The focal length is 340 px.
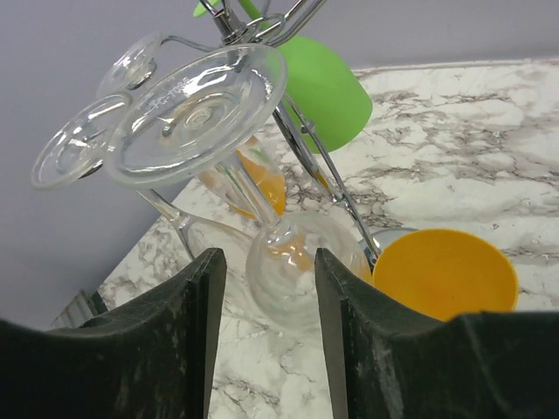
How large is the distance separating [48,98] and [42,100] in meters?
0.012

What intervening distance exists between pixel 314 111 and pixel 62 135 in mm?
194

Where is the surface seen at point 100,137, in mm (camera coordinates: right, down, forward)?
(-99, -41, 185)

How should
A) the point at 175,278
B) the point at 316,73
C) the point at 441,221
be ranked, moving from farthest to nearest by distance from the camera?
the point at 441,221, the point at 316,73, the point at 175,278

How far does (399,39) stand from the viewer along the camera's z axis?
0.632 metres

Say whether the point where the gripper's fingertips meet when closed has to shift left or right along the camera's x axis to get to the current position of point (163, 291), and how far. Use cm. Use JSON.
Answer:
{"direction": "left", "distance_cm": 2.7}

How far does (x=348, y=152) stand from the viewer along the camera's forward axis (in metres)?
0.595

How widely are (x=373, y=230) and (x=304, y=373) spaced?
203 millimetres

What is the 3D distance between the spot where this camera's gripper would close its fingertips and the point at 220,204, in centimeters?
56.7

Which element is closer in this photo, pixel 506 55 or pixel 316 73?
pixel 316 73

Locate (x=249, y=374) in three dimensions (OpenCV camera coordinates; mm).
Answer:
(-42, 207, 433)

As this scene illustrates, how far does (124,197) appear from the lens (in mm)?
787

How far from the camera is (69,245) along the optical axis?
0.738 metres

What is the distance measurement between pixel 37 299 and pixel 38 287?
0.028 meters

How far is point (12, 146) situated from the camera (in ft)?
2.067

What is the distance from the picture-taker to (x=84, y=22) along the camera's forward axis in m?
0.656

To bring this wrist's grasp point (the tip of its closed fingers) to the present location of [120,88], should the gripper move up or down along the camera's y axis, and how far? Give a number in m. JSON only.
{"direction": "up", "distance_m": 0.109}

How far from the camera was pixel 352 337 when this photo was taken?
2.80 inches

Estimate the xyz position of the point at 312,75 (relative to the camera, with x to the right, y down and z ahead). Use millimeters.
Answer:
(26, -117, 292)

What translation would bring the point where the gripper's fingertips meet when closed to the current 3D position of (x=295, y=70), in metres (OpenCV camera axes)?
(0.017, -0.139, 0.138)

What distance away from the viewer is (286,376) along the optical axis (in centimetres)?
40.6

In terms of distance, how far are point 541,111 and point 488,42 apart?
166 millimetres

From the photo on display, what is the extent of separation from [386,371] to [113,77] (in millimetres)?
280

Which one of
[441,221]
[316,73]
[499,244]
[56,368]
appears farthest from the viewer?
[441,221]

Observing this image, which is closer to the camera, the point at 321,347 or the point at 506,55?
the point at 321,347

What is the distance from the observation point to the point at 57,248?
72.4 cm

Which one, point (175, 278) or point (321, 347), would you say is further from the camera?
point (321, 347)
